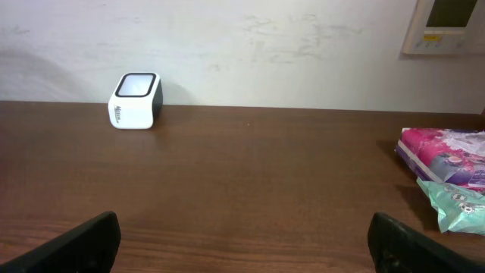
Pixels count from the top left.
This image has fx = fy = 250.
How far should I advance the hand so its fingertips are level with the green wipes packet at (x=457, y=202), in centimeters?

~15.6 centimeters

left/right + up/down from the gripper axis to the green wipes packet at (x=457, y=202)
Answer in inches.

right by 9.9 inches, down by 4.6 inches

